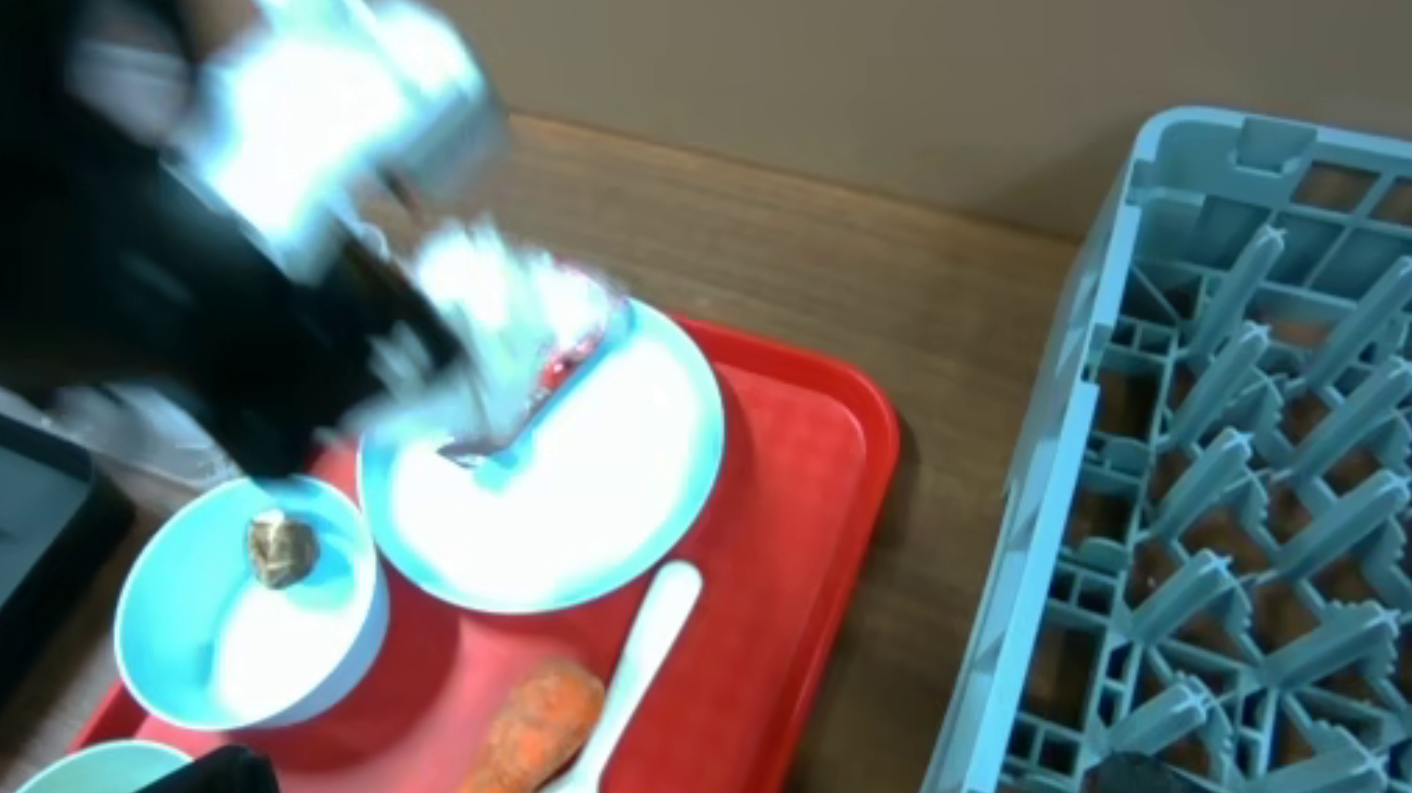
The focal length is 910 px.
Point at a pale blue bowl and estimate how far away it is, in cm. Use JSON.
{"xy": [246, 655], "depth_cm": 42.8}
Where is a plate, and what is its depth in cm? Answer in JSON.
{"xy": [530, 532], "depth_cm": 44.0}
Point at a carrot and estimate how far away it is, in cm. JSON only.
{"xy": [550, 713], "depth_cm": 36.3}
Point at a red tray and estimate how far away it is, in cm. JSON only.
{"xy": [369, 766], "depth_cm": 39.8}
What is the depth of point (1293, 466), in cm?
39.8
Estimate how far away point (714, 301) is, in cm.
50.4
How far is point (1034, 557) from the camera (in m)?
0.310
